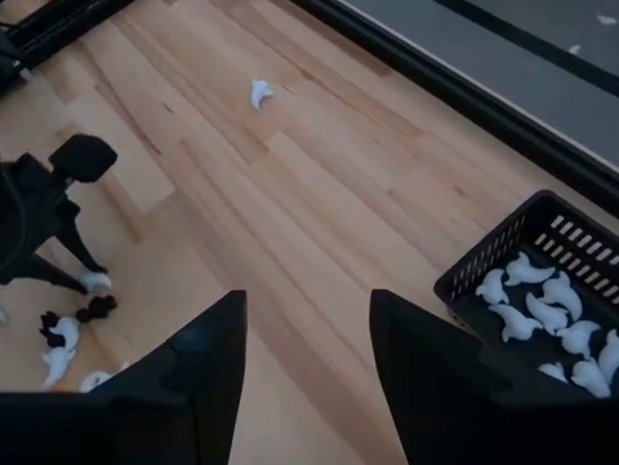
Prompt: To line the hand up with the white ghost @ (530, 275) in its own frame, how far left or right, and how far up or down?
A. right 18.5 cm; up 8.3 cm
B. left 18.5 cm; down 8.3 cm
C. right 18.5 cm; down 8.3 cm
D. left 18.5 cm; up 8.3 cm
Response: C

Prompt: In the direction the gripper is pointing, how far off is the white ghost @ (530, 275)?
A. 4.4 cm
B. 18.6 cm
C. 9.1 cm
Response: B

